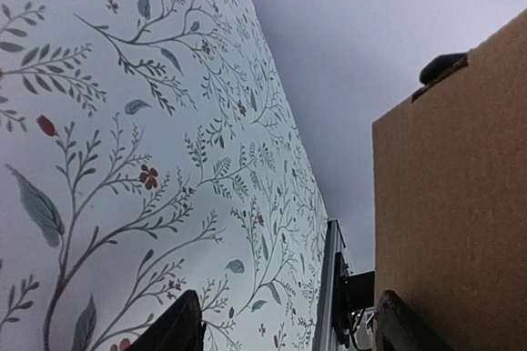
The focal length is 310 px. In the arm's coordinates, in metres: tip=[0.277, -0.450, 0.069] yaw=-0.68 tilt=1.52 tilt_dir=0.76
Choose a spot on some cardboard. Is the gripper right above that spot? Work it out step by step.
Cardboard: pixel (478, 160)
Spot straight below the gripper: (140, 322)
Gap right in the image ≈ -0.033 m (measured in the arm's xy plane; from this camera angle, the point appears right of the landing spot)
Gap up in the image ≈ 0.006 m
Image right, in the arm's axes = (cos(yaw), sin(yaw)) = (cos(-0.68), sin(-0.68)) = (0.778, -0.629)
Image up, in the arm's axes = (-sin(yaw), cos(yaw)) = (0.629, 0.778)
Move = gap right * image right + gap up * image up = -0.033 * (0.778, -0.629) + 0.006 * (0.629, 0.778) = (-0.022, 0.025) m
Goal = tip + move = (0.277, -0.450) + (-0.022, 0.025) = (0.255, -0.425) m
Length of the move = sqrt((-0.022)^2 + 0.025^2) = 0.033 m
Lined up (within 0.02 m)? 0.033 >= 0.02, so no
